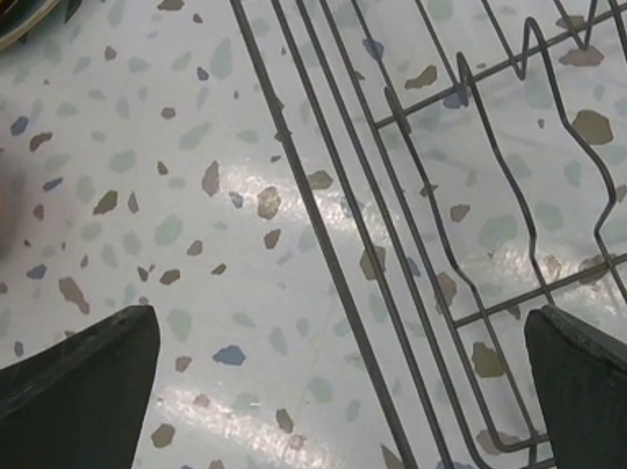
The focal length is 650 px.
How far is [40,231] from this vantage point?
1.388 ft

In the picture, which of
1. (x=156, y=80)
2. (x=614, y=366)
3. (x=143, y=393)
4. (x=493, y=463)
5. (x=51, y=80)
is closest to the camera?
(x=614, y=366)

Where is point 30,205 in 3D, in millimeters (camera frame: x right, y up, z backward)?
(-185, 19, -430)

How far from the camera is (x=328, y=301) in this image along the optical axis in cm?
34.6

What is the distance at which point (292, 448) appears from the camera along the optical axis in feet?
1.114

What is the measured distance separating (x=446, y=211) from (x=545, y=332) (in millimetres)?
203

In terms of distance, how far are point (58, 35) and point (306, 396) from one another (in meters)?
0.299

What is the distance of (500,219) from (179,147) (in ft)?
0.643

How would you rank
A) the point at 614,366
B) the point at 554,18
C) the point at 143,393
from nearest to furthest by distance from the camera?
the point at 614,366 → the point at 143,393 → the point at 554,18

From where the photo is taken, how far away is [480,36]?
13.46 inches

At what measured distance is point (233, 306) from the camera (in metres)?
0.366

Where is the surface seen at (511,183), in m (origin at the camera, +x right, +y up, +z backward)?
(0.100, 0.026, -0.322)

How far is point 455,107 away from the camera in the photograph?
0.340 metres

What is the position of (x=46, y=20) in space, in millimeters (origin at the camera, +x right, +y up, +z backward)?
(-184, 148, -453)

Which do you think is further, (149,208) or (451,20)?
(149,208)

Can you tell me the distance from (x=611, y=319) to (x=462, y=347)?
7.1 centimetres

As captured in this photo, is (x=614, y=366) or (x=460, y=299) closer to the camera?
(x=614, y=366)

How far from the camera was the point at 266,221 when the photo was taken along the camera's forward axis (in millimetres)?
367

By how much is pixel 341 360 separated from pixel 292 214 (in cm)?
8.5

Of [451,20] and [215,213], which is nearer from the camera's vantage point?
[451,20]

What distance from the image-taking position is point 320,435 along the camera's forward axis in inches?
13.21

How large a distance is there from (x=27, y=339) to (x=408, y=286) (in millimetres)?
246

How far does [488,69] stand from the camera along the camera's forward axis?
13.27 inches
